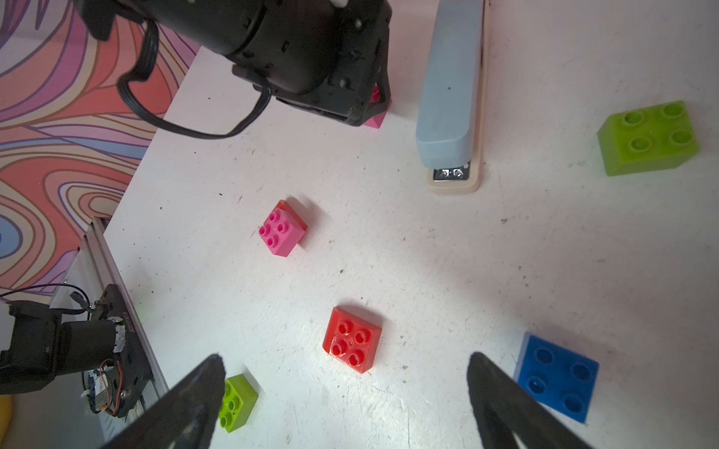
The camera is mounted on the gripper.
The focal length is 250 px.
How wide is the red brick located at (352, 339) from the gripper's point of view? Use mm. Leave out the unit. 45
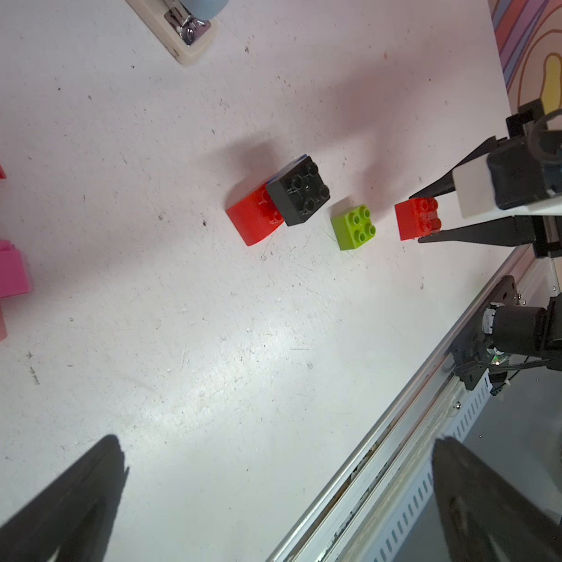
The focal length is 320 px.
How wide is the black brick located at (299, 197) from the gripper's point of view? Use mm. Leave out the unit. 38
